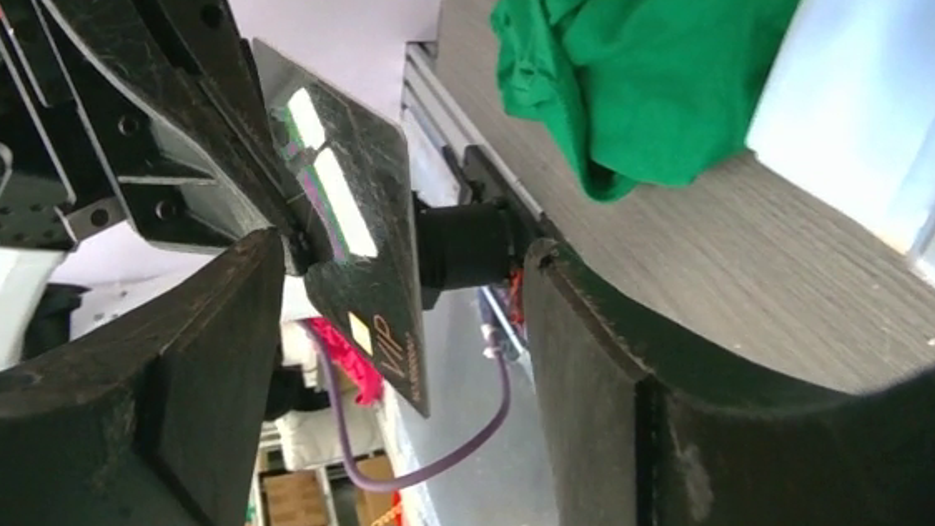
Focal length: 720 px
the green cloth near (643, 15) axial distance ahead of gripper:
7 inches.
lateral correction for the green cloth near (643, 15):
Right: 4 inches.
